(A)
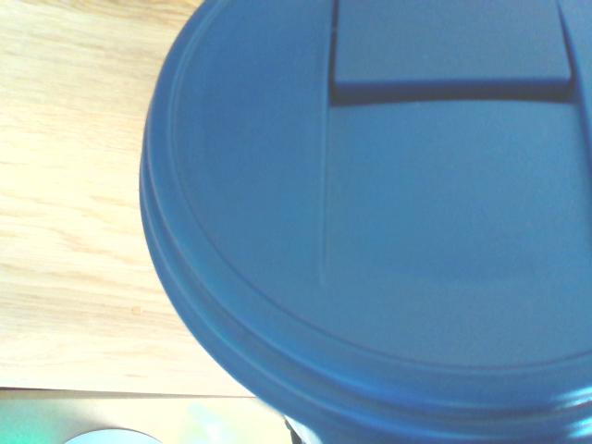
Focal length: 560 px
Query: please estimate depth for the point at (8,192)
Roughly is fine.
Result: 34 cm
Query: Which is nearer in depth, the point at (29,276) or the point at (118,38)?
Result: The point at (118,38)
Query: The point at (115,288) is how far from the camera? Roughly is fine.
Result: 37 cm
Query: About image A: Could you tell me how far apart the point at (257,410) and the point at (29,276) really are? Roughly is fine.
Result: 19 cm
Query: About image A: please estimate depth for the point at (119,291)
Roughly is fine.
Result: 37 cm
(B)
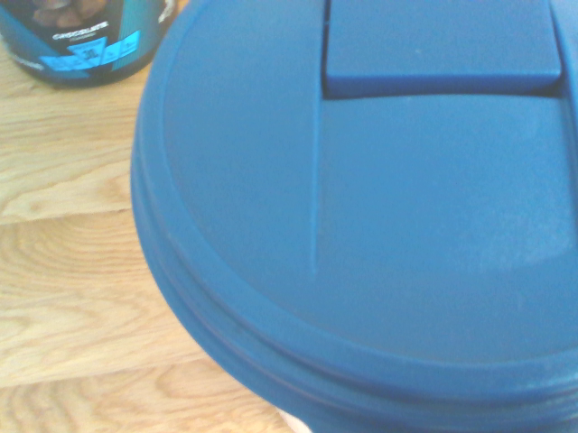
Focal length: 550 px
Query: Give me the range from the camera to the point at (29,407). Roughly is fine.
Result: 28 cm
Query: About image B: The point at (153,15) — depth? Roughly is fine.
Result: 36 cm
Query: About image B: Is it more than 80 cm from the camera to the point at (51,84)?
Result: No
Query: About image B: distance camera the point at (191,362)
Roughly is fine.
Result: 29 cm
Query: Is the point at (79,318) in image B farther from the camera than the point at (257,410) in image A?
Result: No
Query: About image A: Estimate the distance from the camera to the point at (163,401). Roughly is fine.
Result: 42 cm
